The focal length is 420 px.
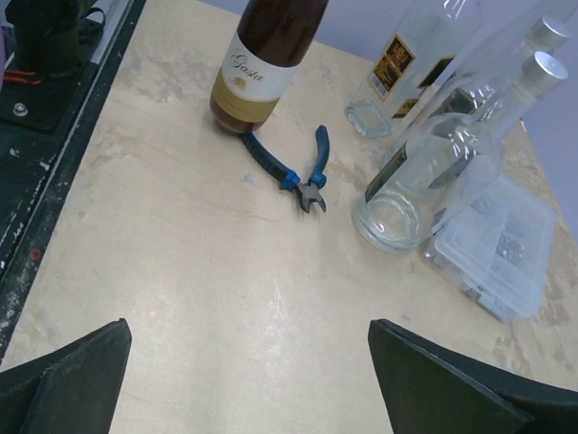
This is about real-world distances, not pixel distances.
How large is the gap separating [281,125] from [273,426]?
1.209 ft

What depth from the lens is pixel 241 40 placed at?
412mm

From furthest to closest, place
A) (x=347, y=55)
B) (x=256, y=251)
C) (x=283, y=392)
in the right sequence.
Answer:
1. (x=347, y=55)
2. (x=256, y=251)
3. (x=283, y=392)

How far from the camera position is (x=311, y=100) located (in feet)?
2.020

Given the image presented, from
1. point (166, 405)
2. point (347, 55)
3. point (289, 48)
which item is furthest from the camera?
point (347, 55)

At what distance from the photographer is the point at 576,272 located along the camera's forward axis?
626 mm

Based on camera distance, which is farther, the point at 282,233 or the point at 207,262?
the point at 282,233

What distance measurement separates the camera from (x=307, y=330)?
407mm

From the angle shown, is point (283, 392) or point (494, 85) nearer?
point (283, 392)

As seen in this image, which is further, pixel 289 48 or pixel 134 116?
pixel 134 116

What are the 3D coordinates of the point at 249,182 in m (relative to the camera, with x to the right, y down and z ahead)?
(-0.047, -0.040, 0.484)

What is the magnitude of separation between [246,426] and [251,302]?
0.365ft

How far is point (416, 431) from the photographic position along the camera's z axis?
0.354ft

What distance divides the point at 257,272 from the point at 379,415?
0.579 ft

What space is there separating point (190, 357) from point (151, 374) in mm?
36

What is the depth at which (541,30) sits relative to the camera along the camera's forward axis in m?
0.415

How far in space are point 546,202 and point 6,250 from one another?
2.479ft

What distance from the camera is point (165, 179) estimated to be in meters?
0.442

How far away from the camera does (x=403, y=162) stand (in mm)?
432

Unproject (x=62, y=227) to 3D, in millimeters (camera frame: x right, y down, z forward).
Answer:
(-211, 10, 369)

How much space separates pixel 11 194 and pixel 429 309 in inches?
17.74

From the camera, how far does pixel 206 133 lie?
50.2cm

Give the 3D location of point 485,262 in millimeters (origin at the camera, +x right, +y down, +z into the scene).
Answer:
(228, 53, 499)
